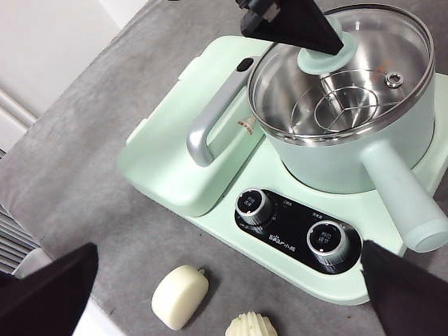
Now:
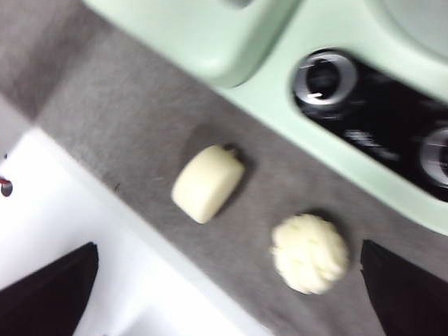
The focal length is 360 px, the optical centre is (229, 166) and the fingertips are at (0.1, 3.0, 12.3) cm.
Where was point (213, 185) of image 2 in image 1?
[182, 289]
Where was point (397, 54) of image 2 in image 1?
[296, 189]
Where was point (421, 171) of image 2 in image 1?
[309, 255]
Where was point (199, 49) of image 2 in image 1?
[179, 190]
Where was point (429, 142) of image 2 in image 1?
[310, 233]
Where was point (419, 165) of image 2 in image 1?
[308, 251]
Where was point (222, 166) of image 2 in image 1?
[189, 276]
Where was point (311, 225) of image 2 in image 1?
[251, 316]
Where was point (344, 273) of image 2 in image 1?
out of view
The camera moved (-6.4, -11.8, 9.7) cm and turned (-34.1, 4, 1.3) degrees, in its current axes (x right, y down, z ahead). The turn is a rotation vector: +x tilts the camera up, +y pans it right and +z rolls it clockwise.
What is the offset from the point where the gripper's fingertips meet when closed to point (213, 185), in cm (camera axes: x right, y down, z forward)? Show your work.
In image 1: (182, 289)
Lens distortion: small
Without the rotation = (182, 289) rotated by (34.1, -4, -1.3) degrees = (157, 69)
Disparity in y = 69 - 185 = -116 px
Pixels from centre = 69 - 166 = -97 px
Depth = (focal length · move down - pixels from centre · move ahead) / disparity = (360 · (-11.8) - (-97) · 9.7) / (-116) = (-4248 - (-940.9)) / (-116) = -3307.1 / (-116) = 28.5 cm
Right of the camera = (x - centre x) · depth / focal length = (213 - 229) · 28.5 / 360 = -1.3 cm
Down from the camera = (y - centre y) · depth / focal length = (185 - 166) · 28.5 / 360 = 1.5 cm
Offset = (right, down, depth) - fingertips = (-1.3, 1.5, 28.5) - (0.1, 3.0, 12.3) = (-1.4, -1.5, 16.2) cm
Would the fingertips close on that exact spot? no
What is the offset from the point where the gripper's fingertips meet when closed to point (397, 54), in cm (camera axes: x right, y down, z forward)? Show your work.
In image 1: (296, 189)
Lens distortion: small
Without the rotation = (296, 189) rotated by (34.1, -4, -1.3) degrees = (276, -46)
Disparity in x = 276 - 397 = -121 px
Pixels from centre = 276 - 229 = 47 px
Depth = (focal length · move right - pixels from centre · move ahead) / disparity = (360 · (-6.4) - 47 · 9.7) / (-121) = (-2304 - 455.9) / (-121) = -2759.9 / (-121) = 22.8 cm
Right of the camera = (x - centre x) · depth / focal length = (397 - 229) · 22.8 / 360 = 10.6 cm
Down from the camera = (y - centre y) · depth / focal length = (54 - 166) · 22.8 / 360 = -7.1 cm
Offset = (right, down, depth) - fingertips = (10.6, -7.1, 22.8) - (0.1, 3.0, 12.3) = (10.5, -10.1, 10.5) cm
Would the fingertips close on that exact spot? no
